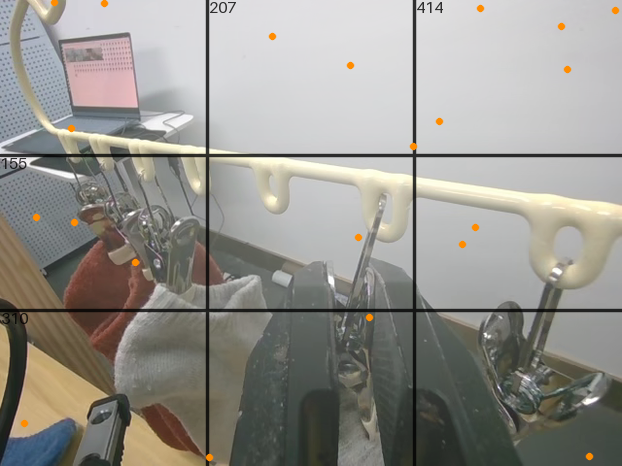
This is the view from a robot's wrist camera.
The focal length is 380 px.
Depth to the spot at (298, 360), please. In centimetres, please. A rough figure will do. 6
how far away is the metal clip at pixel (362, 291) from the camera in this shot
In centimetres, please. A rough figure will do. 9
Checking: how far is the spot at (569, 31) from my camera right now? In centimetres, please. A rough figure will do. 61
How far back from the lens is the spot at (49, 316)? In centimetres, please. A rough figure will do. 50
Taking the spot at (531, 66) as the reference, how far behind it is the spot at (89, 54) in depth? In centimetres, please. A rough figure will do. 50
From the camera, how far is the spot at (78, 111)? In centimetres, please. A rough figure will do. 128
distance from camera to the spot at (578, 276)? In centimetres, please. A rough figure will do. 8
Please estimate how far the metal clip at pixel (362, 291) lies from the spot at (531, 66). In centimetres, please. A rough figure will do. 75
